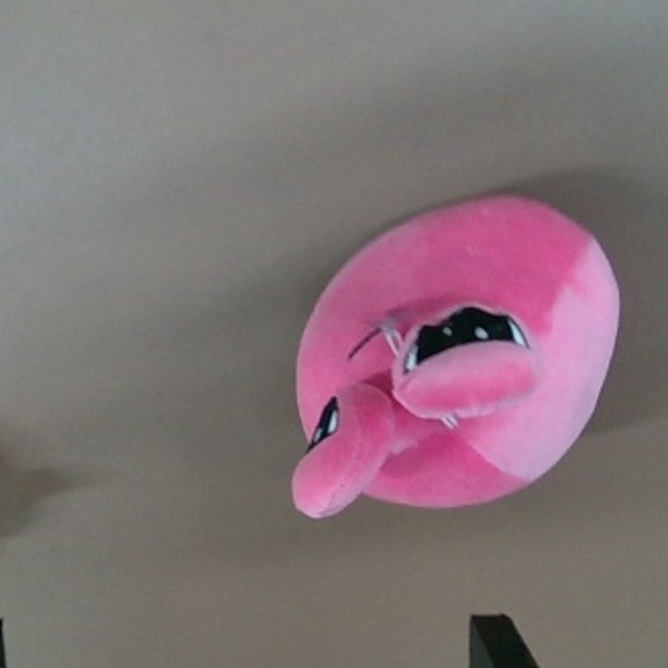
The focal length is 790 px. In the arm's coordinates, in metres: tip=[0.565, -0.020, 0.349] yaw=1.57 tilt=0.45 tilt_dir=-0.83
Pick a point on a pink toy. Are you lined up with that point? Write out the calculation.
Pink toy: pixel (463, 385)
Going straight down, the gripper lands at: (439, 264)
Gap right in the picture ≈ 0.025 m
Gap up in the picture ≈ -0.018 m
Picture right, in the arm's axes = (cos(yaw), sin(yaw)) = (cos(1.57), sin(1.57)) = (0.001, 1.000)
Picture up, in the arm's axes = (-sin(yaw), cos(yaw)) = (-1.000, 0.001)
Move = gap right × picture right + gap up × picture up = 0.025 × (0.001, 1.000) + (-0.018) × (-1.000, 0.001) = (0.018, 0.025) m
New position = tip + move = (0.565, -0.020) + (0.018, 0.025) = (0.583, 0.005) m
Length of the move = √(0.018² + 0.025²) = 0.031 m
Lined up (within 0.02 m)? 0.031 ≥ 0.02, so no
